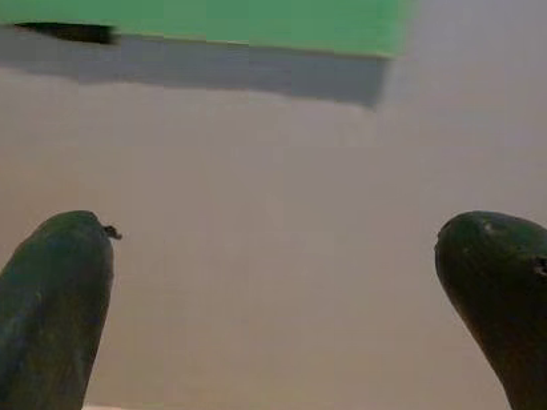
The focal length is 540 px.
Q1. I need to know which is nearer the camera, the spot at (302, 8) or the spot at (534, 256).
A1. spot at (534, 256)

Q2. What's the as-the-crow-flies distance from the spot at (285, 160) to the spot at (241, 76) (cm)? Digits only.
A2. 8.9

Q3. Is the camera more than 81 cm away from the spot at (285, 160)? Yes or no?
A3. No.

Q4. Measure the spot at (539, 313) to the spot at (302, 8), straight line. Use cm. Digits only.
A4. 35.6

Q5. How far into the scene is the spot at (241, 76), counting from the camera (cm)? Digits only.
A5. 44.0

